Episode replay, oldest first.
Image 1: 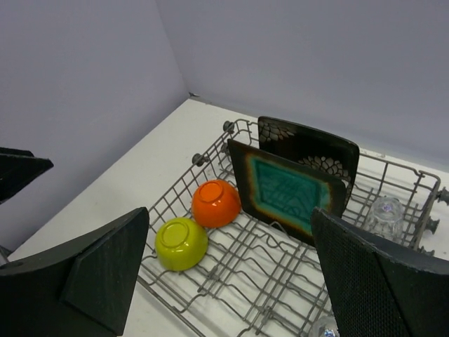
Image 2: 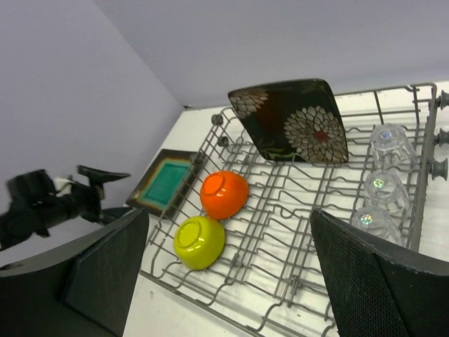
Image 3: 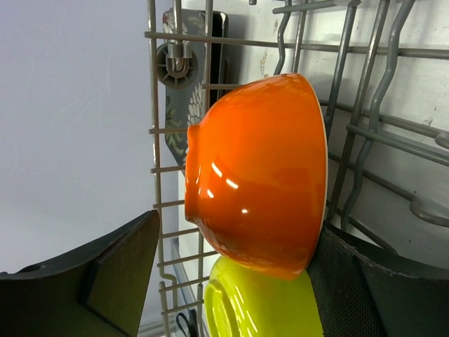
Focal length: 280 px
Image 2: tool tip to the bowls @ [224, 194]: 42 cm
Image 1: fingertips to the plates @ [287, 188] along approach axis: 20 cm
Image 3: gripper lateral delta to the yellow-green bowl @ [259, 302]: right by 2 cm
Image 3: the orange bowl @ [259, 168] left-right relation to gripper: right
